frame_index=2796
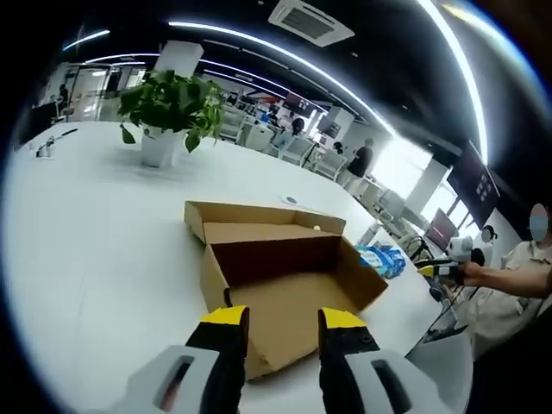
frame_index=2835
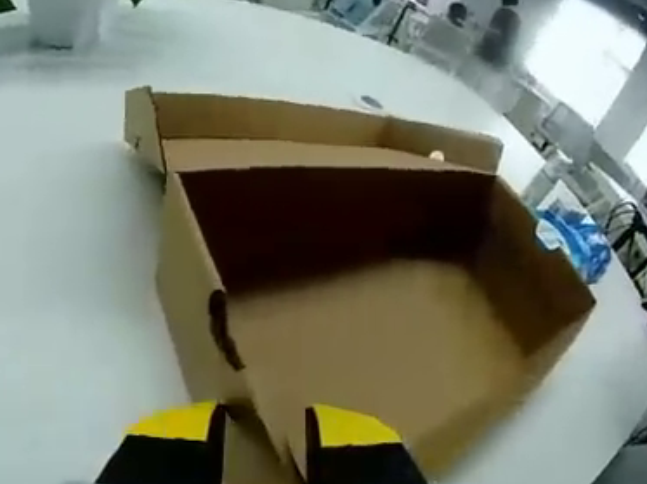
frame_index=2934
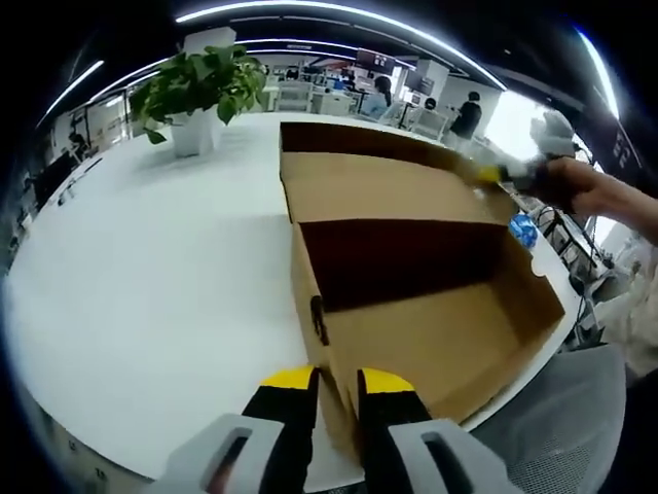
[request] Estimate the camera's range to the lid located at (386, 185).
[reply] 0.204 meters.
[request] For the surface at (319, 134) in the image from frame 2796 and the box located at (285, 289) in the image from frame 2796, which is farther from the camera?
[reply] The surface at (319, 134) in the image from frame 2796.
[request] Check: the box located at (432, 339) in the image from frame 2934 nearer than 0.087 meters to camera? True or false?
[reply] False.
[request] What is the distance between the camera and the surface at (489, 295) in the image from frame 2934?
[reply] 0.247 meters.
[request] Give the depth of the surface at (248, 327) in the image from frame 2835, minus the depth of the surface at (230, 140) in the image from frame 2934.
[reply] -0.285 meters.
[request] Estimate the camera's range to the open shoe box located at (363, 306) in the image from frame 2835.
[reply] 0.243 meters.
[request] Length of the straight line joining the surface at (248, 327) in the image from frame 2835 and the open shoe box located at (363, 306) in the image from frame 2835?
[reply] 0.082 meters.
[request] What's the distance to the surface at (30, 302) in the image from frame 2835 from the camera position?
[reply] 0.157 meters.
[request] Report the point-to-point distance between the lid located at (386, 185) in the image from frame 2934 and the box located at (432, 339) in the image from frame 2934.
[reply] 0.161 meters.
